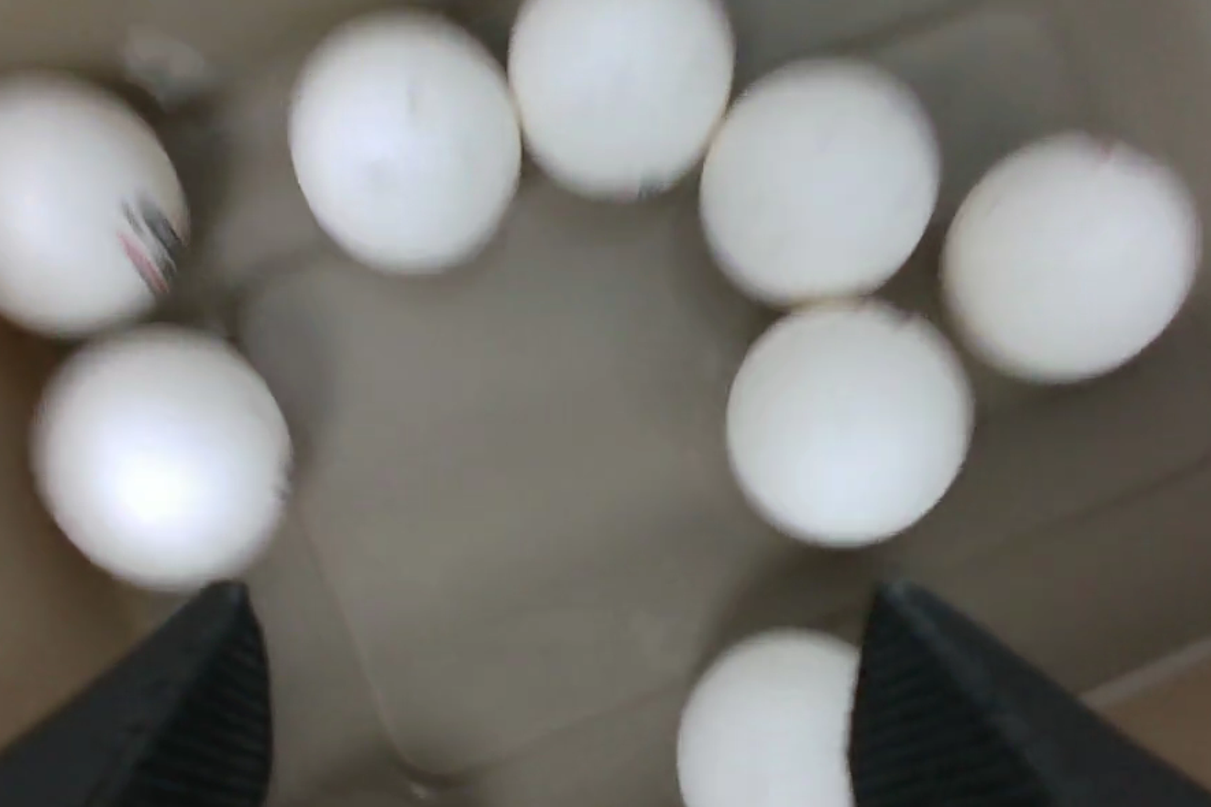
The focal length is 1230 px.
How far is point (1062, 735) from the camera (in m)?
0.087
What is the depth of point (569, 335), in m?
0.244
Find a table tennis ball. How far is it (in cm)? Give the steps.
Pixel: (1072, 233)
Endpoints: (1012, 373), (1125, 147)
Apparent span = √((1125 − 1012)² + (373 − 147)²) = 253 px
Physical span ≈ 4.4 cm
Distance = focal length × physical span / apparent span = 1230 × 4.4 / 253 = 21.4 cm
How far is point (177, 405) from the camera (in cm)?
20.8
